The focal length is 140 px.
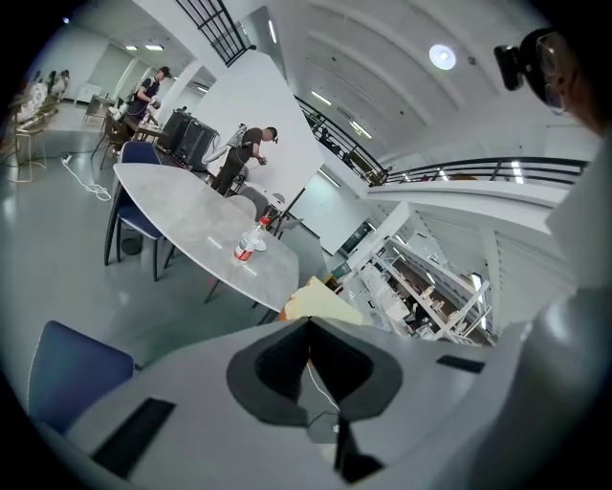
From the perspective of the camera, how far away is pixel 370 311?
1.921 meters

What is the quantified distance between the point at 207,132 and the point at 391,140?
246.15 inches

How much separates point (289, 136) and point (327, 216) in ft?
10.874

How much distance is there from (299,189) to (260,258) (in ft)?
9.685

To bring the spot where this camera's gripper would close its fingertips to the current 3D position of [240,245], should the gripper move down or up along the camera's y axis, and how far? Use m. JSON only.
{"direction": "up", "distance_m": 0.053}

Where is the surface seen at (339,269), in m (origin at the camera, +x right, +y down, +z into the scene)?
(0.642, 0.461, 2.700)

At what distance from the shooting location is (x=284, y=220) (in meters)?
2.196

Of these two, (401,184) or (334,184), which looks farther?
(334,184)

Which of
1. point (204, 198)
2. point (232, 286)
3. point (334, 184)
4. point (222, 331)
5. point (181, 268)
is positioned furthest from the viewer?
point (334, 184)

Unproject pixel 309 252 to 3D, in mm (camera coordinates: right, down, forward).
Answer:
(81, 187, 3947)

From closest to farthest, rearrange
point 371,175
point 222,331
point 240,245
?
point 240,245, point 222,331, point 371,175

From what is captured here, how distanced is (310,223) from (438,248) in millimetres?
4496

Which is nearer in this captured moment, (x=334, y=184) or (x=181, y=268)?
(x=181, y=268)

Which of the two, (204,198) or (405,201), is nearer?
(204,198)

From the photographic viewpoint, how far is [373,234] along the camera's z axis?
2773mm

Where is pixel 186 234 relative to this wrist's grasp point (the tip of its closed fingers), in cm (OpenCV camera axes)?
(-46.4, -9.3, 35.0)

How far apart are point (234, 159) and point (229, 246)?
6.403 ft

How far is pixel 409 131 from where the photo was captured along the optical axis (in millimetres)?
3472

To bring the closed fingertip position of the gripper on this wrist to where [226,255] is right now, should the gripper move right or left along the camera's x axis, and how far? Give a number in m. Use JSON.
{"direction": "left", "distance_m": 0.335}

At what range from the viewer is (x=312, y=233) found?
5763 millimetres

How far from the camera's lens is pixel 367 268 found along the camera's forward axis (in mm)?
2422

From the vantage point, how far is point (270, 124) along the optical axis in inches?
104.60

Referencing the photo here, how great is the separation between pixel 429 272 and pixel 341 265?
1.531m

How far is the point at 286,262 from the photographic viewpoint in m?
0.884

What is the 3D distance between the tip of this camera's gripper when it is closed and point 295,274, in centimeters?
75.0

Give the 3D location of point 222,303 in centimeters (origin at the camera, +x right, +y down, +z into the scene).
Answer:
(-71.3, 49.7, 107.7)

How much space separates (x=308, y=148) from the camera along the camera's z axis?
295.9 cm
